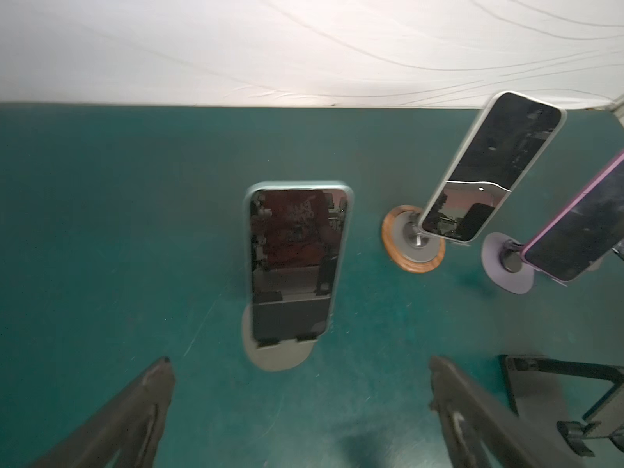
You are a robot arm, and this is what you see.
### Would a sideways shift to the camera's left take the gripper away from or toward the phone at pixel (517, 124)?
Away from

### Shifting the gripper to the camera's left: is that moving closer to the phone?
No

